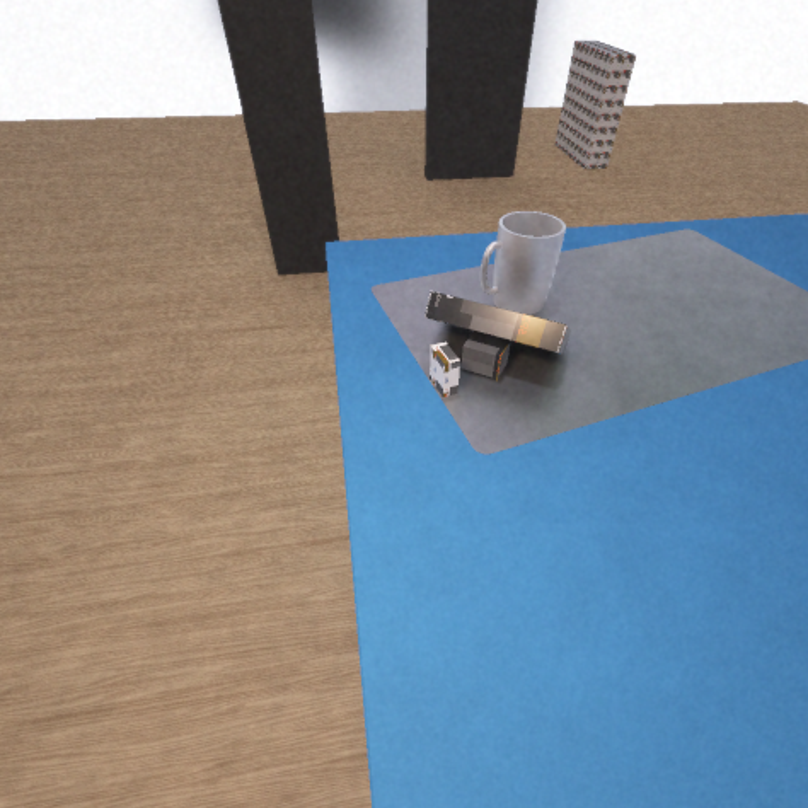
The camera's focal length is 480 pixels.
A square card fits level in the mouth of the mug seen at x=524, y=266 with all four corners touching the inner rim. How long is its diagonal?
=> about 8.1 cm
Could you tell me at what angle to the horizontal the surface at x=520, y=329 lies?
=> about 56 deg
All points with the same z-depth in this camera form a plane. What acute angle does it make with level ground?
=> about 49 deg
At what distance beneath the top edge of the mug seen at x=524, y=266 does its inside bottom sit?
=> about 11.2 cm
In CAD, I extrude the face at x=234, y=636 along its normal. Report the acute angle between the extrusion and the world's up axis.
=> about 0 deg
